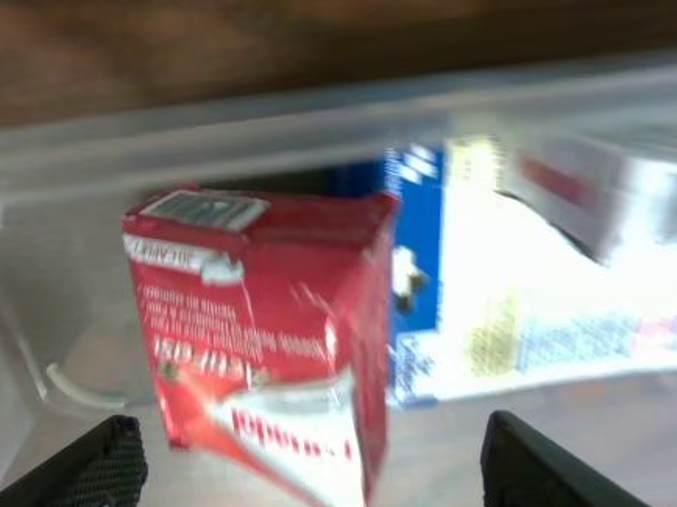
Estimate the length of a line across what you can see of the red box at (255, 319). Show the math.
Actual size ~ 8.1 cm
Edge pixels: (250, 467), (260, 194)
Apparent size = sqrt((260 - 250)**2 + (467 - 194)**2) = 273 px
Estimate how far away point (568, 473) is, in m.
0.069
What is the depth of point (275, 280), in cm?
12.0
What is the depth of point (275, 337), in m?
0.125
